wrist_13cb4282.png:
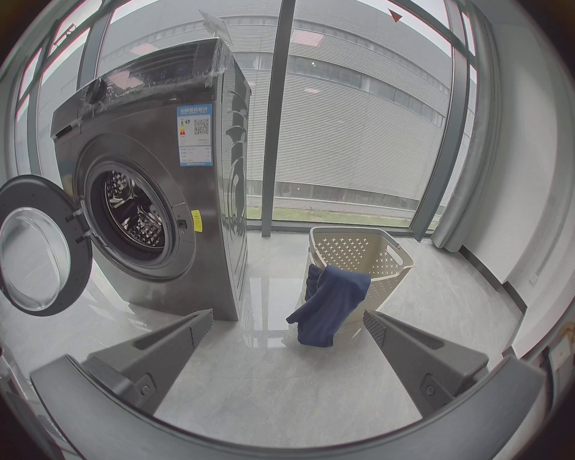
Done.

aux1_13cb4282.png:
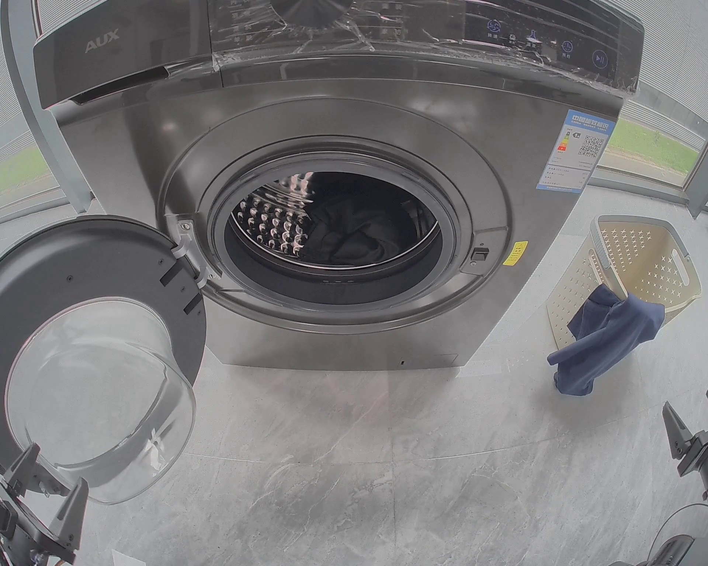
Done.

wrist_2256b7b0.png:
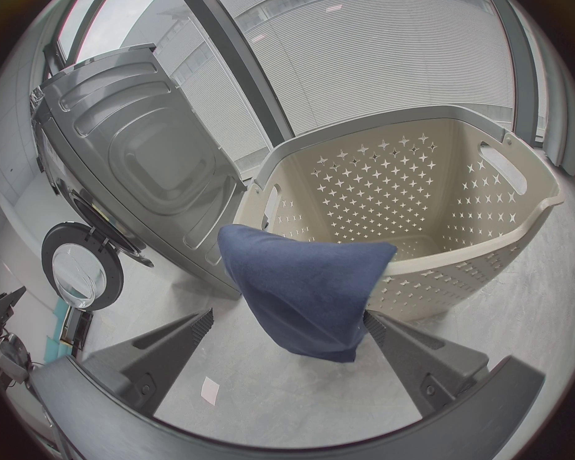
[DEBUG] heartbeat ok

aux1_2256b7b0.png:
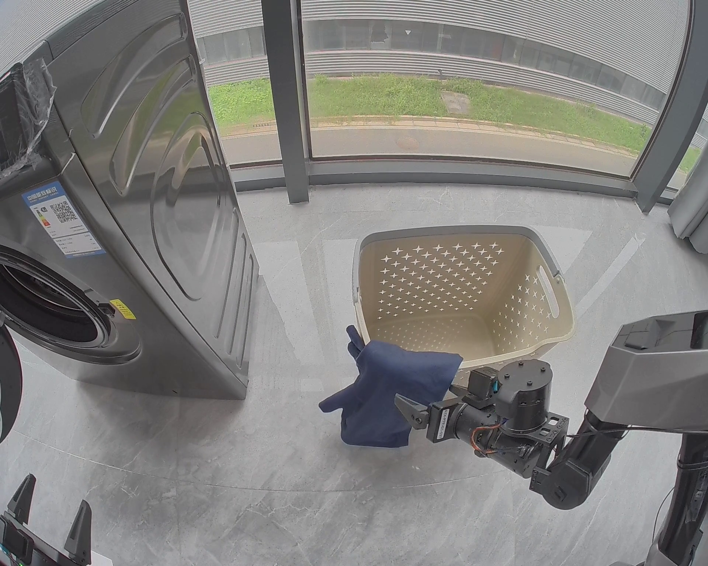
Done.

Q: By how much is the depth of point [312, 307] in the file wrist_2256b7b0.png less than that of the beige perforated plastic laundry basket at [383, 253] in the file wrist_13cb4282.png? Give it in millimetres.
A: 573 millimeters.
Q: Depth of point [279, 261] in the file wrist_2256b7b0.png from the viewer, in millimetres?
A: 107 millimeters.
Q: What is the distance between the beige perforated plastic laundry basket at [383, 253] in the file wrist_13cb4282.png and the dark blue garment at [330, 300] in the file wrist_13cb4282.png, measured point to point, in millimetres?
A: 407 millimeters.
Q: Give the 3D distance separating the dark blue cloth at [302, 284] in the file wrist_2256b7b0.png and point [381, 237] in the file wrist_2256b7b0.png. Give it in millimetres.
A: 436 millimeters.
